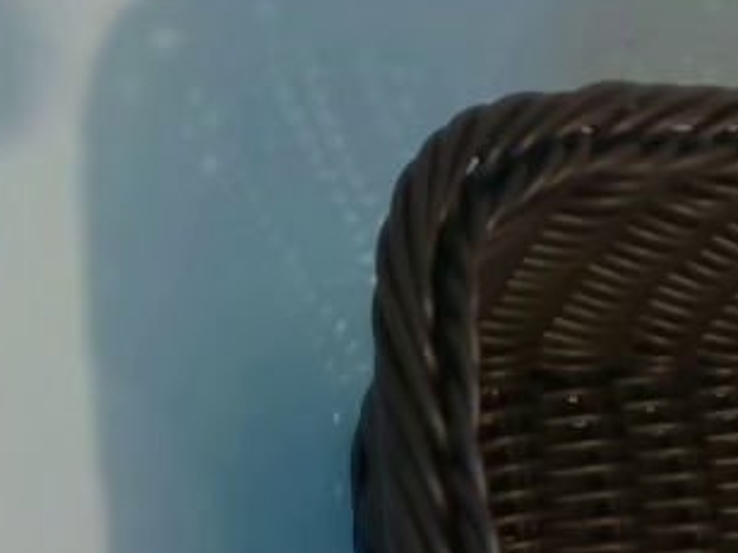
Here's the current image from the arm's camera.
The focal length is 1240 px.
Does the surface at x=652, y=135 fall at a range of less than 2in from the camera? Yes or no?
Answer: no
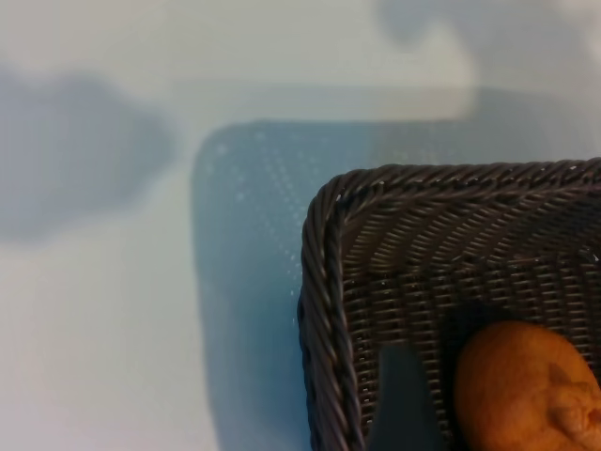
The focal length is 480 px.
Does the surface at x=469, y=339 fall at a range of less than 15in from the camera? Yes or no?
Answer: yes
